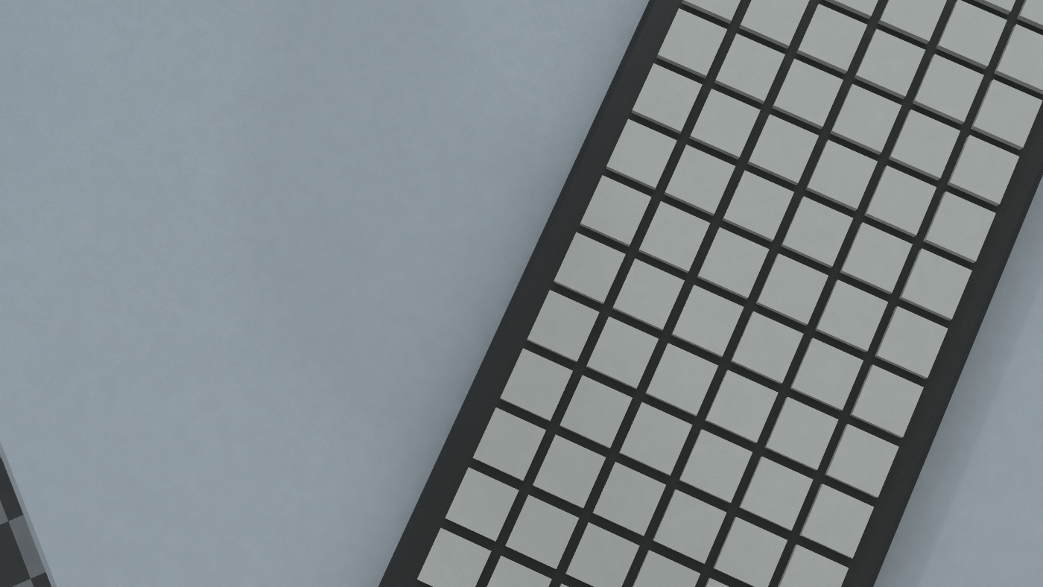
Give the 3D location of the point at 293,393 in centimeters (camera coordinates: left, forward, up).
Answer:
(6.9, 47.4, -3.0)

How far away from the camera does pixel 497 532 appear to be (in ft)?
1.480

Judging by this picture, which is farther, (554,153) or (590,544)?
(554,153)

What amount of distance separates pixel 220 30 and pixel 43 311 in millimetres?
102

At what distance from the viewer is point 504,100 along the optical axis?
48.9 centimetres

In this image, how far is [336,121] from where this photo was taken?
1.601 ft

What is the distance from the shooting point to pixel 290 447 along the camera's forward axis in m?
0.472

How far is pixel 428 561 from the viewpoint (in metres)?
0.450

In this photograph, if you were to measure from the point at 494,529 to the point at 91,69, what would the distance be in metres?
0.190

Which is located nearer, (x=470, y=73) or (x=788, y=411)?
(x=788, y=411)

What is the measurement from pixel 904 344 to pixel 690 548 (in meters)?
0.087

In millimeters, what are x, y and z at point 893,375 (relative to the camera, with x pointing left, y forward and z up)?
(-109, 459, -24)

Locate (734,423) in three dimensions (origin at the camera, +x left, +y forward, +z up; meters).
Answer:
(-0.062, 0.457, -0.038)

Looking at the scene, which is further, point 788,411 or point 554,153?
point 554,153

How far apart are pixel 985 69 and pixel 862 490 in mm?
134

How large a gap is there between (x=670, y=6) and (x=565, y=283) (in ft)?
0.302

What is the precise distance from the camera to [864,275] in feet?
1.522

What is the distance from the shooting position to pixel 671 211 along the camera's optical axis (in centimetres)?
46.7

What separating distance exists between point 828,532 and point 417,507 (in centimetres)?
11.8

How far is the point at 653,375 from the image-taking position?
0.459 m

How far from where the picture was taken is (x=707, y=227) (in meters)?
0.466
